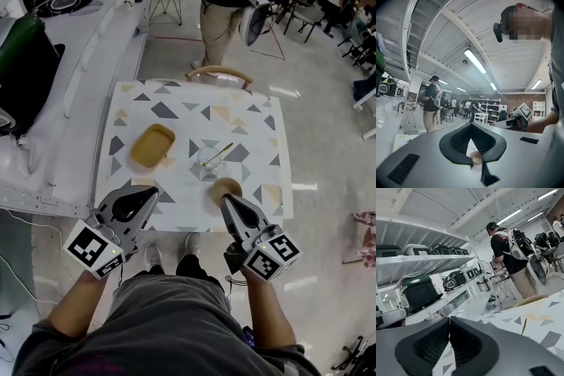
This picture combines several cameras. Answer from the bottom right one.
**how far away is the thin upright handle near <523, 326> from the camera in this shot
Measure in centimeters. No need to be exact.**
Estimated at 41 centimeters.

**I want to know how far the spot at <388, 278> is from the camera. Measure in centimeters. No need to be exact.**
I'd estimate 63 centimeters.

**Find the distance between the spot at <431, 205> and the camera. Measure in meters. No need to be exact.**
Around 1.38 meters.

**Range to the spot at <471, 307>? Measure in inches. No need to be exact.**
It's roughly 56 inches from the lens.

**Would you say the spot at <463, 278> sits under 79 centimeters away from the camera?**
No.

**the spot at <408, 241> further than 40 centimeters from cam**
Yes.

